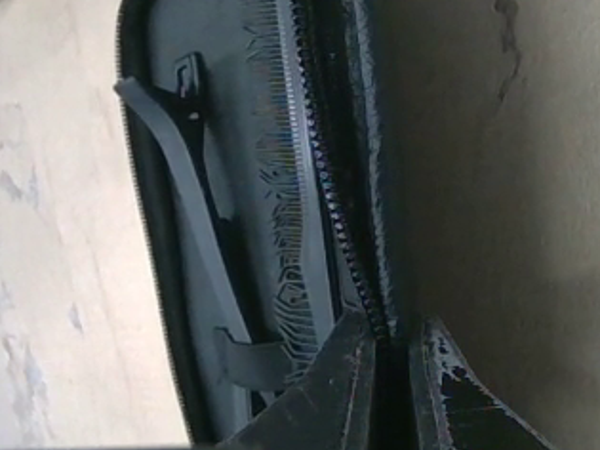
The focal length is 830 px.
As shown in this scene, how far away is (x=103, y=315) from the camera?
41.3 cm

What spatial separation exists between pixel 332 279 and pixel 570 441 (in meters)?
0.07

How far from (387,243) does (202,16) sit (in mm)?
123

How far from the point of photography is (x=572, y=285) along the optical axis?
17.0 cm

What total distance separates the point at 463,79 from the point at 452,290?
0.05 meters

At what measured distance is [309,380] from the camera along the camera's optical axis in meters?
0.11

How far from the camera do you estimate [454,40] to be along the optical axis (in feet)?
0.60

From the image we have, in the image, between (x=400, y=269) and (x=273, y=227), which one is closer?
(x=400, y=269)

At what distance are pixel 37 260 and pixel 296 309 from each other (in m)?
0.30

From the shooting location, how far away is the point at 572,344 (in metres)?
0.17

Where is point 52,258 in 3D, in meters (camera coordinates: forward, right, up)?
(0.458, -0.129, -0.017)

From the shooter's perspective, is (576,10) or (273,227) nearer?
(576,10)

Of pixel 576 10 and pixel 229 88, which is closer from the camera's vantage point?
pixel 576 10

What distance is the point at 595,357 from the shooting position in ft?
0.56

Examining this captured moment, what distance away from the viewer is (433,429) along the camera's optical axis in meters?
0.09

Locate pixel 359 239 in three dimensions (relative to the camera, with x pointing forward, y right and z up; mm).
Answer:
(140, 10, -2)

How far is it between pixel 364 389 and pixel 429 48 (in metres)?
0.11

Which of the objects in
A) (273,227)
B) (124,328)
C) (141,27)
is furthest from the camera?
(124,328)

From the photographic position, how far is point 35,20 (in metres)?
0.40

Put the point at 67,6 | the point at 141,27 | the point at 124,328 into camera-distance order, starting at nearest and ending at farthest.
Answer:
the point at 141,27, the point at 67,6, the point at 124,328

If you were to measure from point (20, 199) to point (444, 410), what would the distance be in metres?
0.42

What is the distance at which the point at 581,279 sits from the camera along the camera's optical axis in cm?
16.8

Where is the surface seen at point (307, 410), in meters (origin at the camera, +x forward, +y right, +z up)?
(0.098, 0.001, -0.022)
